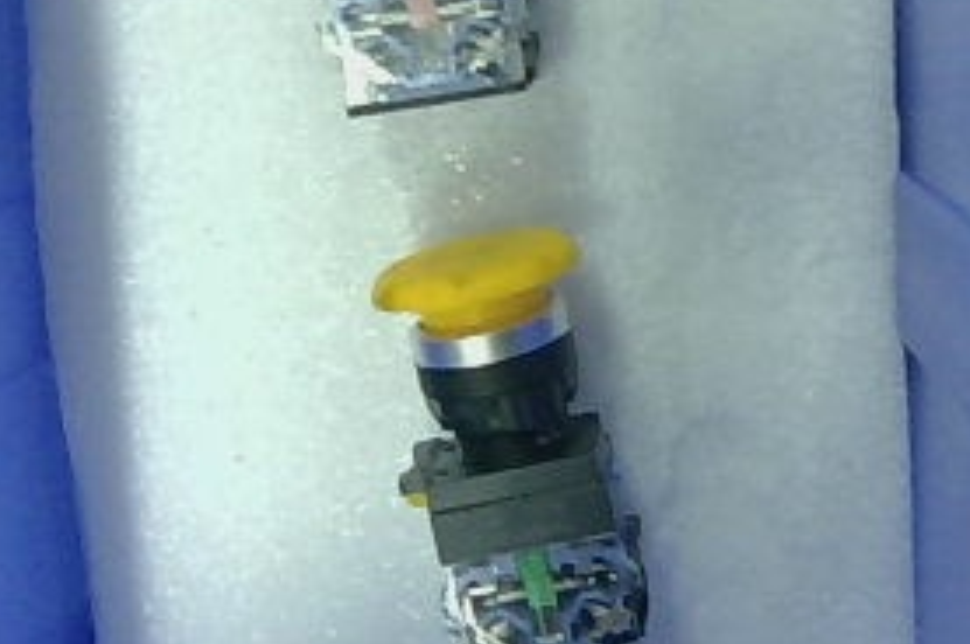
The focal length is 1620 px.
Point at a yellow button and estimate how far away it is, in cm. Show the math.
Location: (477, 285)
Opposite edges: (377, 305), (576, 265)
Span in pixels = √((576 - 377)² + (305 - 265)²) = 203 px
Actual span ≈ 3.8 cm
Depth = focal length · actual span / span in pixels = 1620 · 3.8 / 203 = 30.3 cm
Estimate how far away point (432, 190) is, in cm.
31.4
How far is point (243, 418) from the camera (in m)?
0.316
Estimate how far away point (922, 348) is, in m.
0.293
